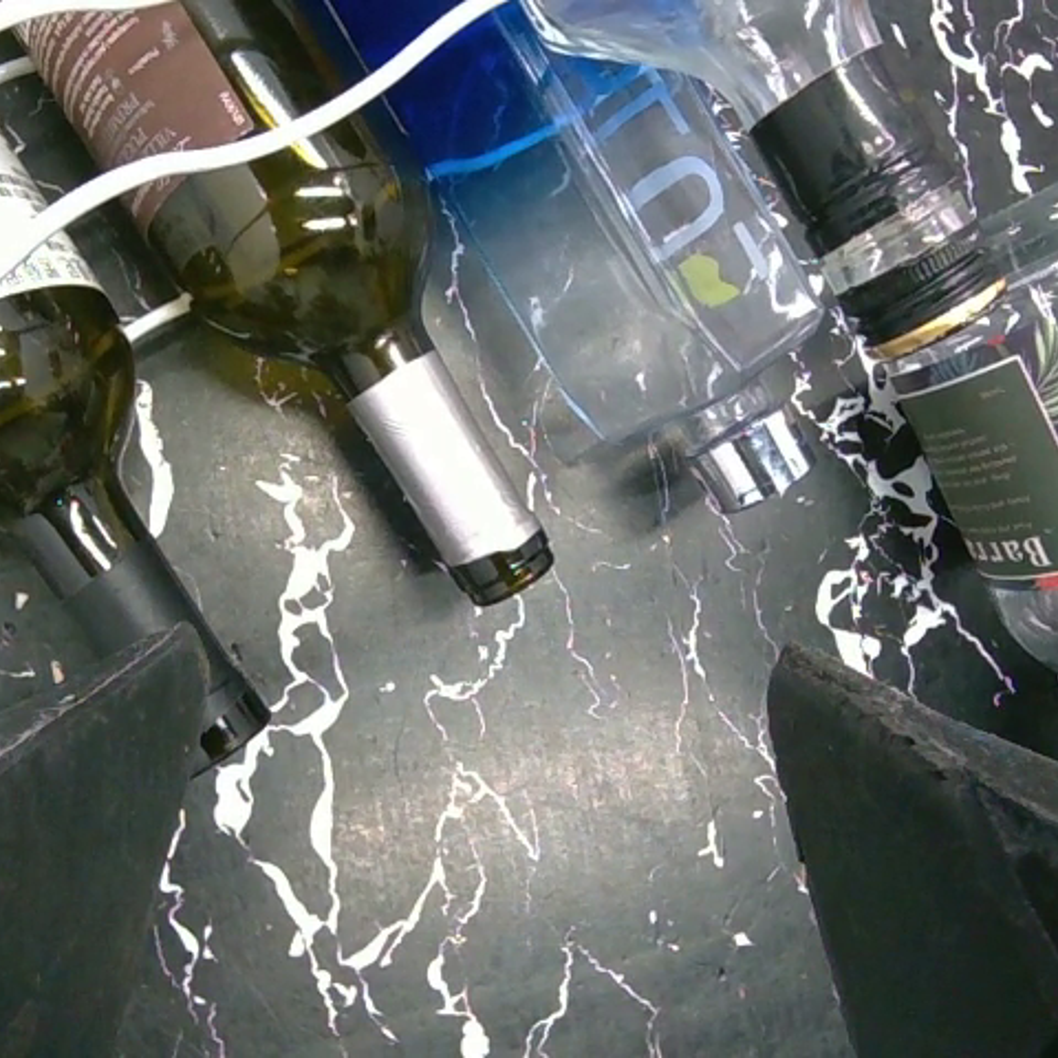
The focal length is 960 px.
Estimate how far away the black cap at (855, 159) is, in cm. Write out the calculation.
Real size ≈ 2.9 cm
Edge pixels: (812, 84), (889, 218)
Size in the image = √((889 - 812)² + (218 - 84)²) = 155 px
Depth = focal length × real size / size in the image = 960 × 2.9 / 155 = 18.0 cm
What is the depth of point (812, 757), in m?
0.130
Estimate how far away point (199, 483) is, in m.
0.291
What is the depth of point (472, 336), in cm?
31.5
